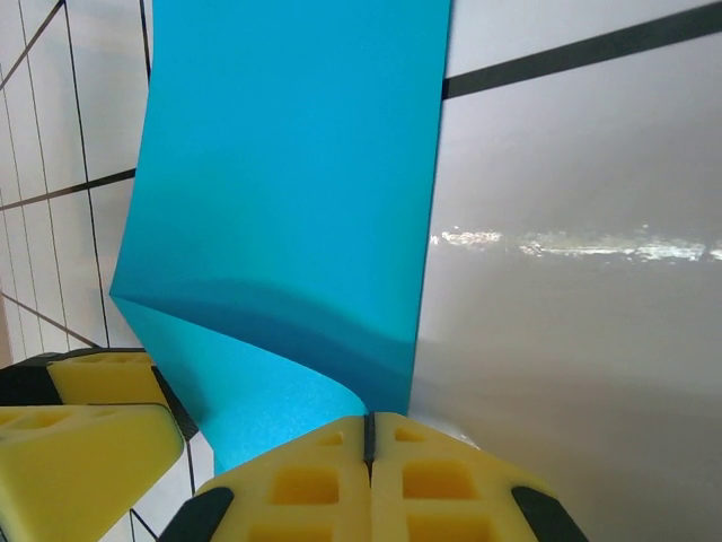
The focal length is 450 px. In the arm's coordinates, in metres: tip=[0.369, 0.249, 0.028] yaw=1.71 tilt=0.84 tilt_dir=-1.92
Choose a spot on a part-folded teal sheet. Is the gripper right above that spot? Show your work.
Part-folded teal sheet: pixel (269, 273)
Spot straight below the gripper: (416, 417)
Error right in the picture ≈ -0.043 m
Error up in the picture ≈ 0.031 m
Picture right, in the arm's axes = (cos(yaw), sin(yaw)) = (cos(1.71), sin(1.71)) = (-0.139, 0.990)
Picture up, in the arm's axes = (-sin(yaw), cos(yaw)) = (-0.990, -0.139)
Move = error right × picture right + error up × picture up = -0.043 × (-0.139, 0.990) + 0.031 × (-0.990, -0.139) = (-0.025, -0.047) m
Target = tip + move = (0.369, 0.249) + (-0.025, -0.047) = (0.344, 0.202) m
Length of the move = √((-0.025)² + (-0.047)²) = 0.053 m
Lined up (within 0.02 m)? 0.053 ≥ 0.02, so no
